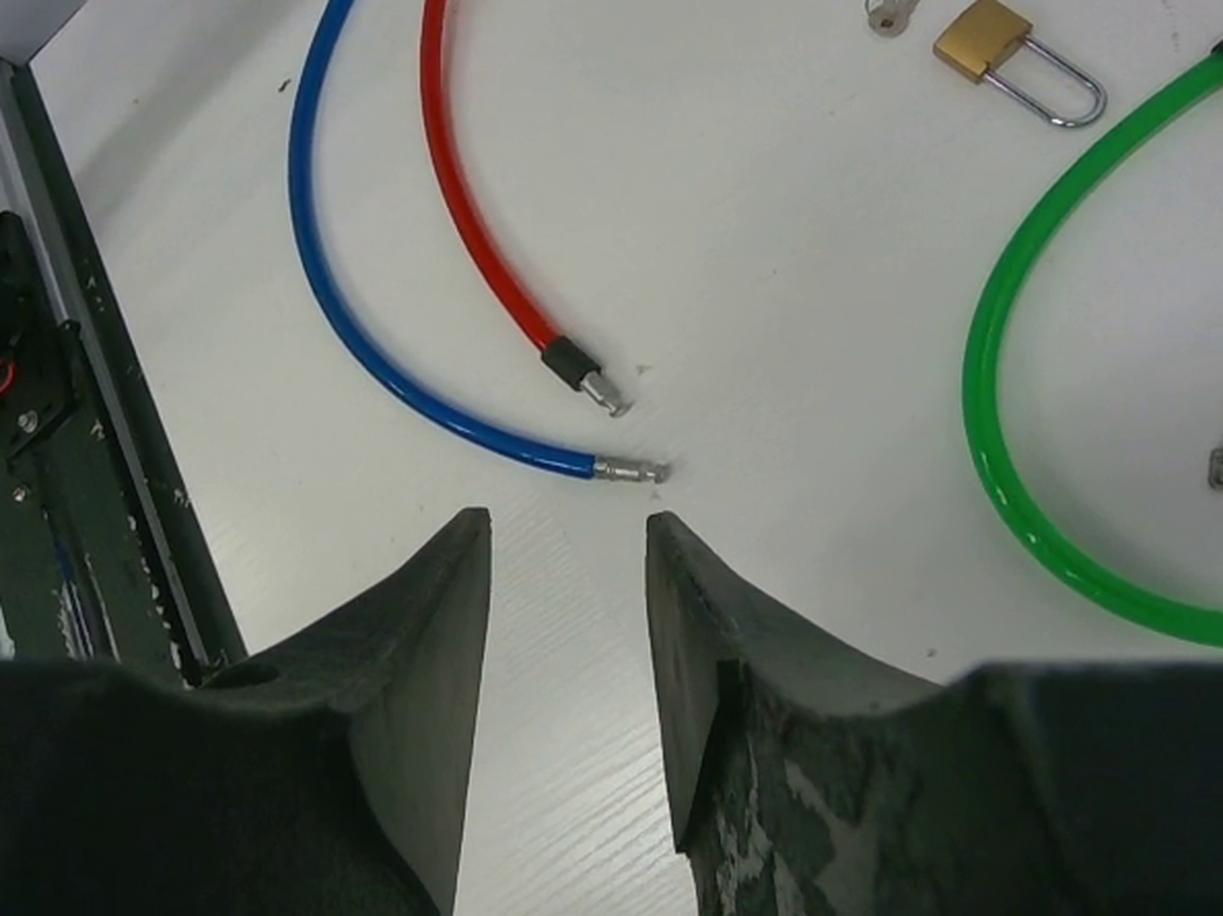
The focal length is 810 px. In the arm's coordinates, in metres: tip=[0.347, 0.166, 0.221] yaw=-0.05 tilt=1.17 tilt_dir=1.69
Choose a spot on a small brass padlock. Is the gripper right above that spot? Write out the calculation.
Small brass padlock: pixel (987, 31)
Spot straight below the gripper: (767, 597)
Gap right in the image ≈ 0.112 m
Gap up in the image ≈ 0.234 m
Image right, in the arm's axes = (cos(yaw), sin(yaw)) = (cos(-0.05), sin(-0.05)) = (0.999, -0.050)
Image up, in the arm's axes = (-sin(yaw), cos(yaw)) = (0.050, 0.999)
Move = gap right × image right + gap up × image up = 0.112 × (0.999, -0.050) + 0.234 × (0.050, 0.999) = (0.124, 0.228) m
New position = tip + move = (0.347, 0.166) + (0.124, 0.228) = (0.471, 0.394) m
Distance to move = √(0.124² + 0.228²) = 0.260 m
Lined up (within 0.02 m)? 0.260 ≥ 0.02, so no
